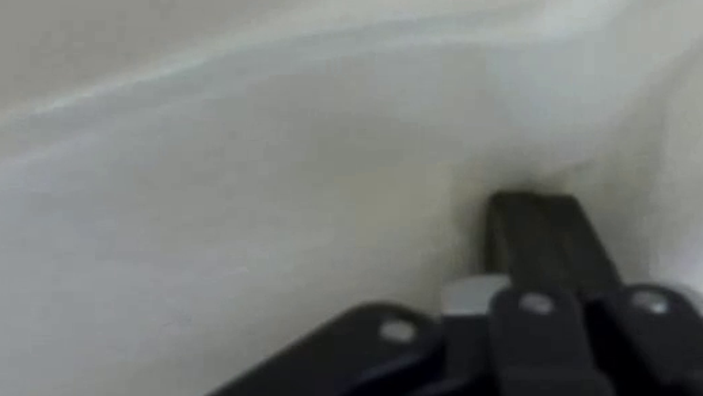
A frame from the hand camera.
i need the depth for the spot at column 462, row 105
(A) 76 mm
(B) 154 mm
(B) 154 mm
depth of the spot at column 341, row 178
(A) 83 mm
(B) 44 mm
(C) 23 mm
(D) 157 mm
(D) 157 mm
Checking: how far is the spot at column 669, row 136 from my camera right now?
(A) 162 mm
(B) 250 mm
(A) 162 mm
